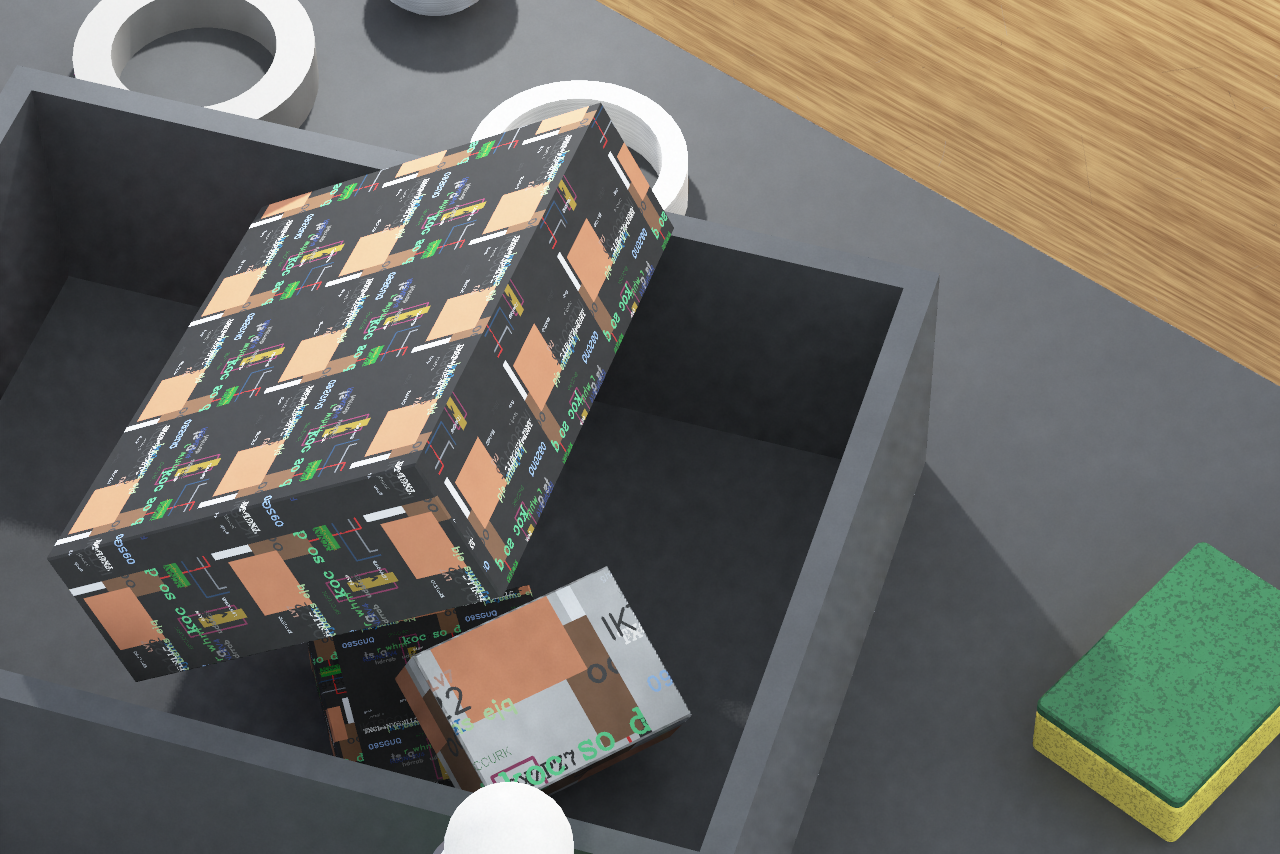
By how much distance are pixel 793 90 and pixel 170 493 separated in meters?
0.988

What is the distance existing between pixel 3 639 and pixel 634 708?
27.1 centimetres

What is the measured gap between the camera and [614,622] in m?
1.437

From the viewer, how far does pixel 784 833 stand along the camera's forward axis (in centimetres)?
141.0

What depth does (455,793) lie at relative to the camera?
51.82 inches

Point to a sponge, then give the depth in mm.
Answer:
[1172,694], 1448 mm

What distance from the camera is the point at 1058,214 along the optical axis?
7.154ft

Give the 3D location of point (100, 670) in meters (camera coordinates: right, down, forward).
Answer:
(-0.219, 0.099, 1.496)

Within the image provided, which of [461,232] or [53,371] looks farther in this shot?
[53,371]

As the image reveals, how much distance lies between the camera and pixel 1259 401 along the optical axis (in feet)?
5.188

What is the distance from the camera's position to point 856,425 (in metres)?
1.421

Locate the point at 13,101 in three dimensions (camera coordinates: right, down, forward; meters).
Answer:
(-0.261, -0.136, 1.537)

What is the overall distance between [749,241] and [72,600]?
316mm

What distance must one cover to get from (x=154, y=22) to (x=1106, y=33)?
0.587 metres

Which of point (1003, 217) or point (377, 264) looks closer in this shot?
point (377, 264)

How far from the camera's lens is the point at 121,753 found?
1.349 m

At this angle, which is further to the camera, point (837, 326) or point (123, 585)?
point (837, 326)

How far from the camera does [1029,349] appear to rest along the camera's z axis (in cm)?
160.1
